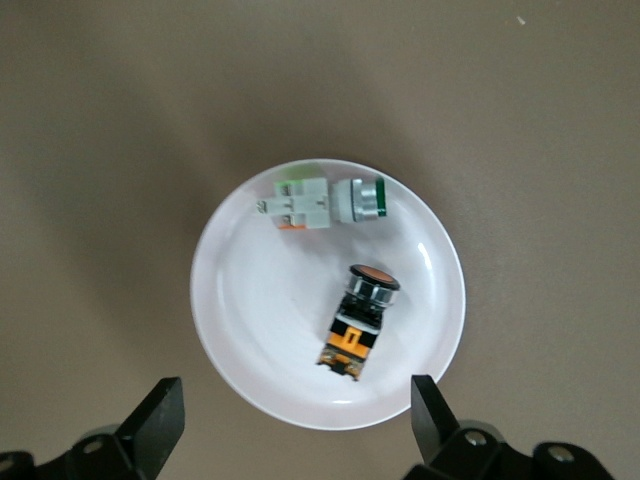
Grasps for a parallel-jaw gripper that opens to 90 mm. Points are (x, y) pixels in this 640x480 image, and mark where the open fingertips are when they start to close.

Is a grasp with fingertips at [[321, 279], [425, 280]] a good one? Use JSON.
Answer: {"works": true}

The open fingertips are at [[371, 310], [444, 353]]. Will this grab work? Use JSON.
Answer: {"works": false, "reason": "too_narrow"}

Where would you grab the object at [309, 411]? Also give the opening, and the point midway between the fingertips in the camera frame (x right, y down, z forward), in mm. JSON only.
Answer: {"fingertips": [[269, 136], [297, 259]], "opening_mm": 85, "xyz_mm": [-26, -29, 264]}

